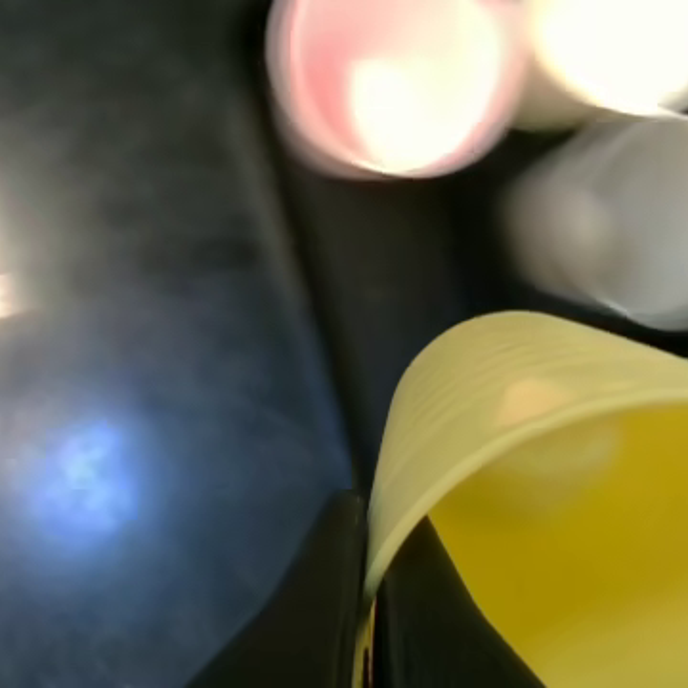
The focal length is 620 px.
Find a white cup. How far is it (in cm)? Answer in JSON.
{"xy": [629, 48], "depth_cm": 21.4}
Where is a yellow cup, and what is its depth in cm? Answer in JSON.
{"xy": [658, 516], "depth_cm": 12.3}
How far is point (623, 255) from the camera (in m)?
0.234
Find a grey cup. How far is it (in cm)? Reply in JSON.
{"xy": [639, 213], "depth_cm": 23.1}
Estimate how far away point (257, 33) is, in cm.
27.1
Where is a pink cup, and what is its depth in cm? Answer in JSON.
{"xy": [400, 79], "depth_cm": 19.6}
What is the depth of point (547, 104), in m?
0.224
